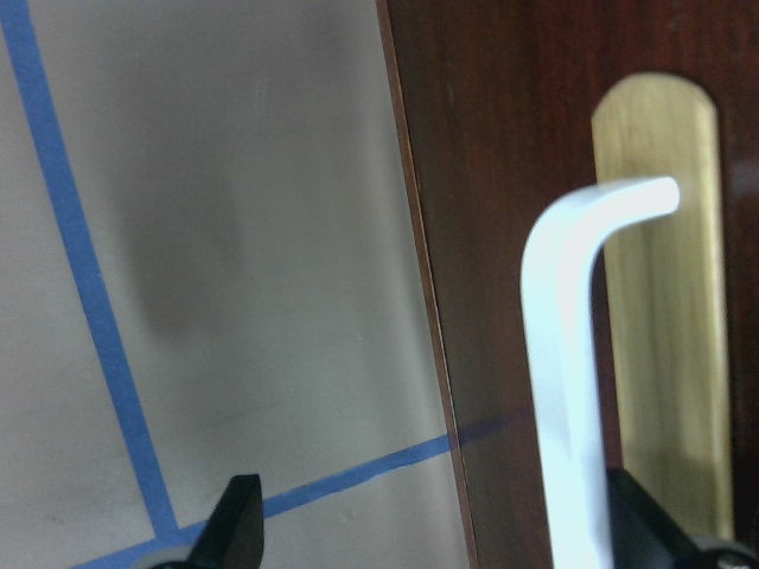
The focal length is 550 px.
Q1. what is distance of the handle at pixel column 565, row 391 to the camera
A1. 113 mm

Q2. By how much, and which way, is the handle at pixel column 565, row 391 off to the side of the gripper?
A2. 25 mm right

Q3. In the camera on the hand, the handle at pixel column 565, row 391 is how much up or down from the gripper center line?
A3. 41 mm up

